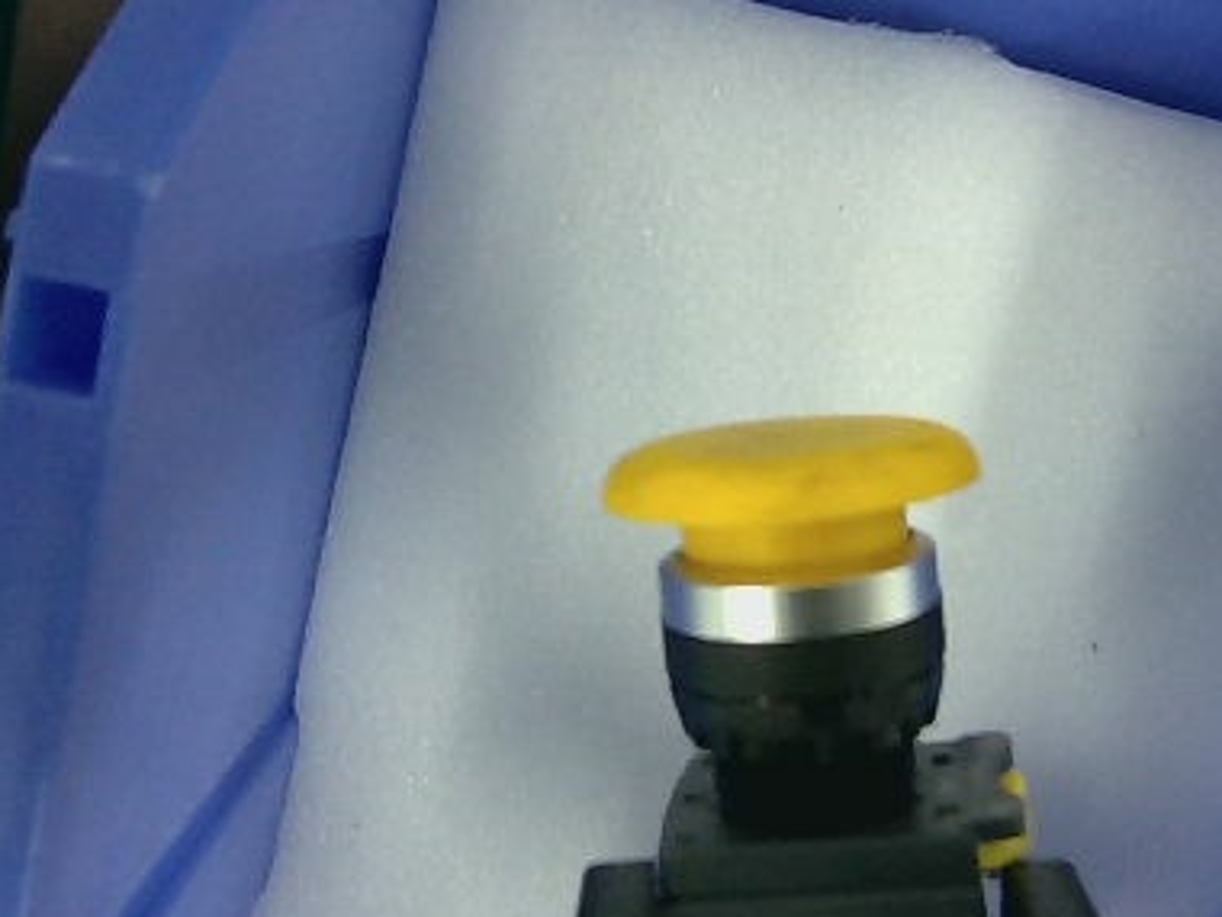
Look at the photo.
Give an estimate of the overall length of the yellow-capped button near (792, 500). Tell me briefly. close to 1.4 in
What is the distance between the camera and the yellow-capped button near (792, 500)? Tell me briefly. Depth: 5.8 in.
